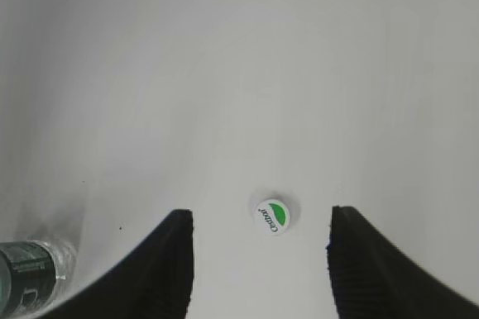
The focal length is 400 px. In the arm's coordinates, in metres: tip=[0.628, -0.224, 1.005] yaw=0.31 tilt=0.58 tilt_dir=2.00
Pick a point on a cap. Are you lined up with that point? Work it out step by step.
Cap: pixel (272, 214)
Spot straight below the gripper: (278, 220)
Gap right in the picture ≈ -0.005 m
Gap up in the picture ≈ 0.005 m
Picture right, in the arm's axes = (cos(yaw), sin(yaw)) = (cos(0.31), sin(0.31)) = (0.952, 0.305)
Picture up, in the arm's axes = (-sin(yaw), cos(yaw)) = (-0.305, 0.952)
Move = gap right × picture right + gap up × picture up = -0.005 × (0.952, 0.305) + 0.005 × (-0.305, 0.952) = (-0.006, 0.003) m
New position = tip + move = (0.628, -0.224) + (-0.006, 0.003) = (0.622, -0.221) m
Length of the move = √((-0.006)² + 0.003²) = 0.007 m
Lined up (within 0.02 m)? 0.007 < 0.02, so yes
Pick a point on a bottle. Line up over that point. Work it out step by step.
Bottle: pixel (29, 276)
Spot straight below the gripper: (278, 220)
Gap right in the picture ≈ -0.178 m
Gap up in the picture ≈ -0.038 m
Picture right, in the arm's axes = (cos(yaw), sin(yaw)) = (cos(0.31), sin(0.31)) = (0.952, 0.305)
Picture up, in the arm's axes = (-sin(yaw), cos(yaw)) = (-0.305, 0.952)
Move = gap right × picture right + gap up × picture up = -0.178 × (0.952, 0.305) + (-0.038) × (-0.305, 0.952) = (-0.158, -0.090) m
New position = tip + move = (0.628, -0.224) + (-0.158, -0.090) = (0.470, -0.314) m
Length of the move = √((-0.158)² + (-0.090)²) = 0.182 m
Lined up to begin with (within 0.02 m)? 0.182 ≥ 0.02, so no
